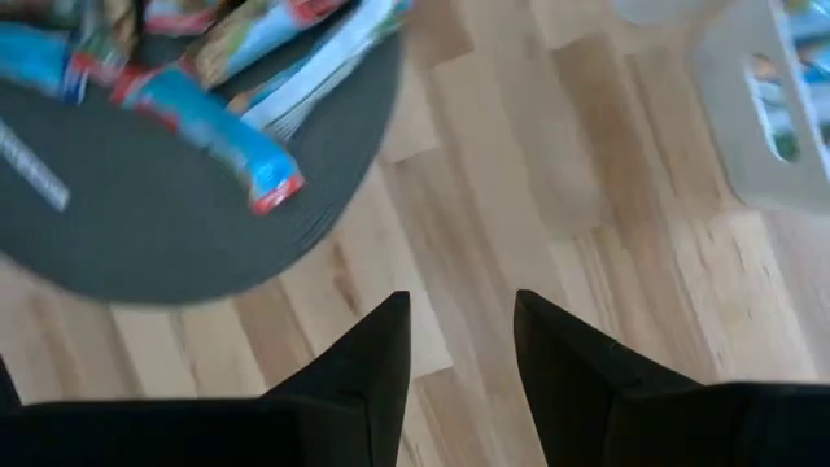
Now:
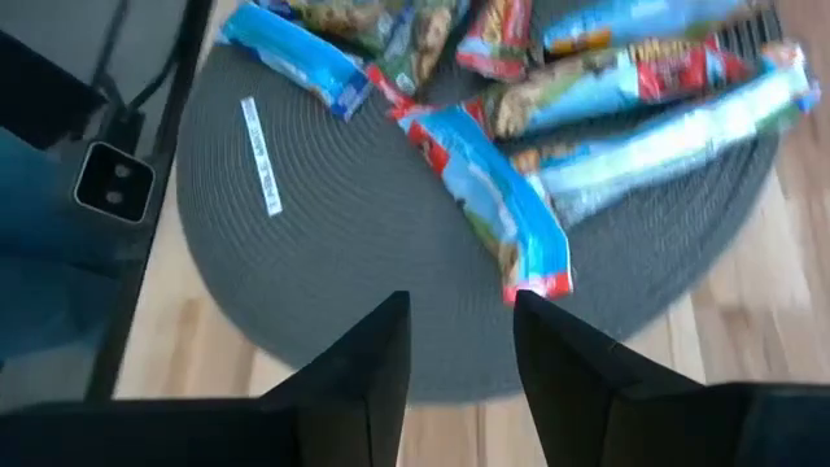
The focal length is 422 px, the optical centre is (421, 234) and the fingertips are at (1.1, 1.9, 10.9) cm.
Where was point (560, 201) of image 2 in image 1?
[273, 126]
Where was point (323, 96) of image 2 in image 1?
[47, 89]
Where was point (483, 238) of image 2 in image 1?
[230, 171]
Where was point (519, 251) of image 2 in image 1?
[252, 174]
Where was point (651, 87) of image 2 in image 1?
[302, 15]
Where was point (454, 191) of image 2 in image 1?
[195, 142]
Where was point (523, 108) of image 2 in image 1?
[221, 57]
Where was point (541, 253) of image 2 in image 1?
[271, 169]
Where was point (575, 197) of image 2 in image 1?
[282, 120]
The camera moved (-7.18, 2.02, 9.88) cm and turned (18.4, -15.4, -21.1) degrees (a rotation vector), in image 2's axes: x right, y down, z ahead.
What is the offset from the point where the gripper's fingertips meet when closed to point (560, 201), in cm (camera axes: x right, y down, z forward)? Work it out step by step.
Match in image 1: (273, 126)
Lens distortion: small
Without the rotation = (273, 126) rotated by (-18.4, 15.4, 21.1) degrees = (414, 241)
Shift in x = 414 - 560 = -146 px
Pixels from centre = 414 - 421 = -7 px
Depth = (focal length × move right - pixels from centre × move ahead) / shift = (422 × (-7.18) - (-7) × 9.88) / (-146) = (-3029.96 - (-69.16)) / (-146) = -2960.8 / (-146) = 20.3 cm
Right of the camera = (x - centre x) × depth / focal length = (560 - 421) × 20.3 / 422 = 6.7 cm
Down from the camera = (y - centre y) × depth / focal length = (201 - 234) × 20.3 / 422 = -1.6 cm
From the fingertips = (right, down, depth) - fingertips = (6.7, -1.6, 20.3) - (1.1, 1.9, 10.9) = (5.6, -3.5, 9.4) cm
Is that point where the fingertips would close? no
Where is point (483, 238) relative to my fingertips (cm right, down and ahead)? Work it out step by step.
Match in image 1: (230, 171)
Lens distortion: small
Without the rotation = (230, 171) rotated by (-18.4, 15.4, 21.1) degrees = (363, 266)
Shift in x = 363 - 483 = -120 px
Pixels from centre = 363 - 421 = -58 px
Depth = (focal length × move right - pixels from centre × move ahead) / shift = (422 × (-7.18) - (-58) × 9.88) / (-120) = (-3029.96 - (-573.04)) / (-120) = -2456.92 / (-120) = 20.5 cm
Right of the camera = (x - centre x) × depth / focal length = (483 - 421) × 20.5 / 422 = 3.0 cm
Down from the camera = (y - centre y) × depth / focal length = (238 - 234) × 20.5 / 422 = 0.2 cm
From the fingertips = (right, down, depth) - fingertips = (3.0, 0.2, 20.5) - (1.1, 1.9, 10.9) = (1.9, -1.7, 9.6) cm
Is that point where the fingertips would close? no
